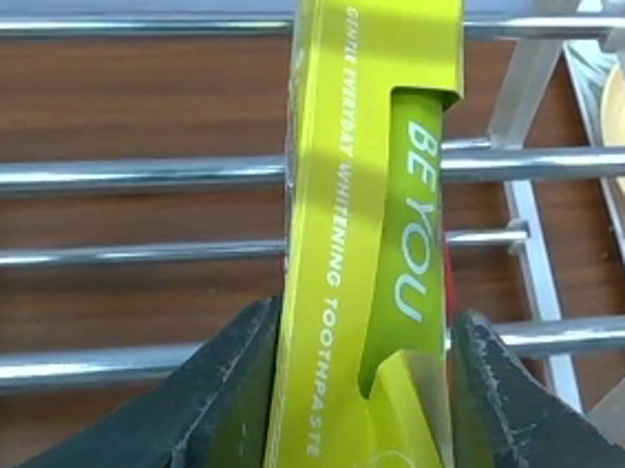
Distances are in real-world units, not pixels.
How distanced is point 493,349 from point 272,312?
0.041 meters

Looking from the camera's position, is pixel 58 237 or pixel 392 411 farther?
pixel 58 237

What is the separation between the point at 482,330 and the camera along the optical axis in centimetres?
13.0

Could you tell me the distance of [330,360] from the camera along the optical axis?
0.136 meters

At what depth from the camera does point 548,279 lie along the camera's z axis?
42.0cm

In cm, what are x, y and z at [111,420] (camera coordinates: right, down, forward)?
(-2.2, 2.1, 10.0)

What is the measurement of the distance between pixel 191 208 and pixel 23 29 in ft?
0.642

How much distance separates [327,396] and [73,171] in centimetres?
14.6

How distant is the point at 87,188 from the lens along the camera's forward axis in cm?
25.5

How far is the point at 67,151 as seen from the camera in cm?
48.3

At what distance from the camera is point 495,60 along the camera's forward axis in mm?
529

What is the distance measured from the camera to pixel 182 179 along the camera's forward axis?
0.256 m

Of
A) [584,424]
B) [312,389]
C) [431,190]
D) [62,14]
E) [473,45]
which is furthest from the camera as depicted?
[473,45]

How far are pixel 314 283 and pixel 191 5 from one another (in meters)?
0.442

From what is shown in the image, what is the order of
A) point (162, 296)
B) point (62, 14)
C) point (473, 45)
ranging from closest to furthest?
1. point (62, 14)
2. point (162, 296)
3. point (473, 45)

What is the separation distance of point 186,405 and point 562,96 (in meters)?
0.454

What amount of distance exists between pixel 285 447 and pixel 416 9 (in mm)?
91

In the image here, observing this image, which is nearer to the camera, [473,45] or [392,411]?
[392,411]

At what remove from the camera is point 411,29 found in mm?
170

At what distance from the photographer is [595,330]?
0.777ft

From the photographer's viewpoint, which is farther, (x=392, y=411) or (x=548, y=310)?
(x=548, y=310)

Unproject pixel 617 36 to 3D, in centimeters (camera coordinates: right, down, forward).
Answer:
(10.7, -7.0, 29.0)

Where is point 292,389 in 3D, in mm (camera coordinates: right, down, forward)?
(-3, 24, 134)
